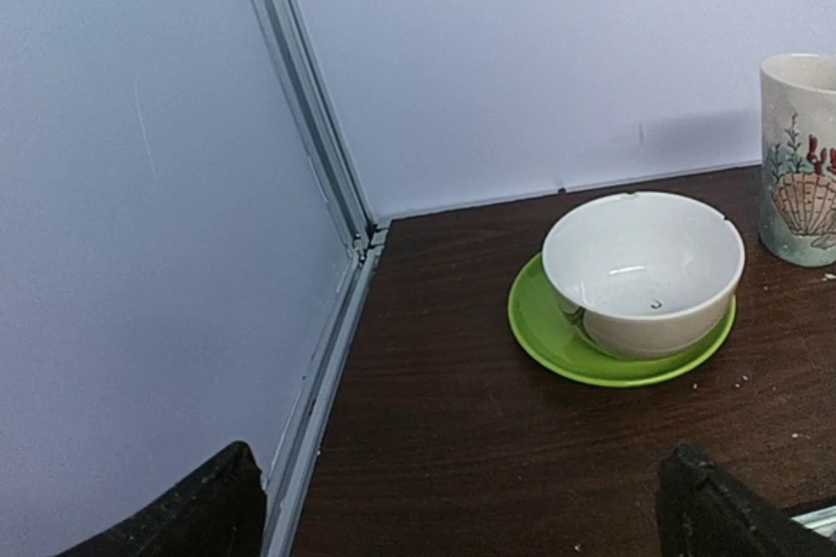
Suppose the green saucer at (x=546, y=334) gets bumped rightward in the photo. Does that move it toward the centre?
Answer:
No
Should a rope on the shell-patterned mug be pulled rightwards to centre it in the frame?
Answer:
No
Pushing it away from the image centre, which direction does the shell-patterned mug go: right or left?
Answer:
Right
